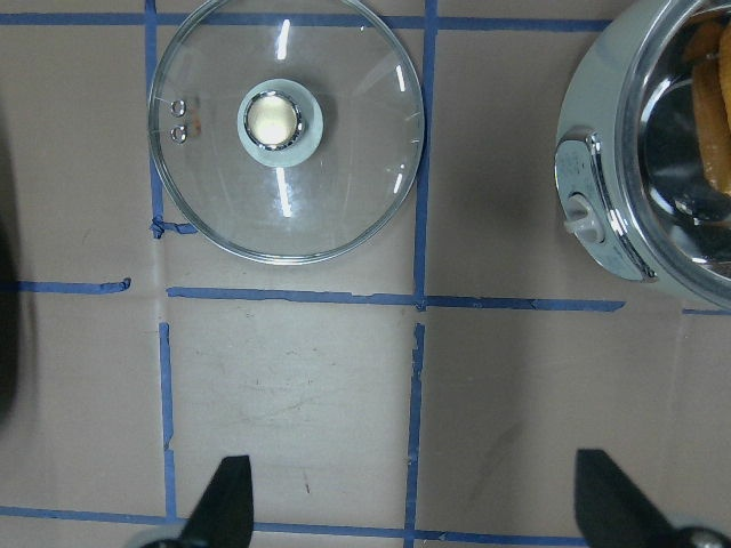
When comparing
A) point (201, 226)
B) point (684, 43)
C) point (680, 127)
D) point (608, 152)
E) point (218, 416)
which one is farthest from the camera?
point (218, 416)

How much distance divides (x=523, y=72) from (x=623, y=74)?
0.131 meters

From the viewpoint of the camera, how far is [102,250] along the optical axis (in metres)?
0.487

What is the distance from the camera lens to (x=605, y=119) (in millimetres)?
333

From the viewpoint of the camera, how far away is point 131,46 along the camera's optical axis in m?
0.454

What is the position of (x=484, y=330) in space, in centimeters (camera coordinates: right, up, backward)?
(10.5, -5.3, -48.4)

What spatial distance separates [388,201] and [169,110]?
0.208 metres

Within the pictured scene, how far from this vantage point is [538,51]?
0.440 metres

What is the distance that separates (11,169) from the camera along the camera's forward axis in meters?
0.477

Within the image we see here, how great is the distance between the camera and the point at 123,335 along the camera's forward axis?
0.500 m

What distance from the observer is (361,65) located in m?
0.448

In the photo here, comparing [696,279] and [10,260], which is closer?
[696,279]

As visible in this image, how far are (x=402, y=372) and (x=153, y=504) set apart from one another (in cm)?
28.7

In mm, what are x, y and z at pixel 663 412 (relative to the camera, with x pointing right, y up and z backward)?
(272, -130, -490)

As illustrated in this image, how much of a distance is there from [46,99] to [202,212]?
16.8 cm

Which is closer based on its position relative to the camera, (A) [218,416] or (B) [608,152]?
(B) [608,152]

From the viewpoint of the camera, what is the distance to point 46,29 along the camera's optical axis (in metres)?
0.454

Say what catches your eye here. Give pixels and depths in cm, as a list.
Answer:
- lid (286, 127): 39.9 cm
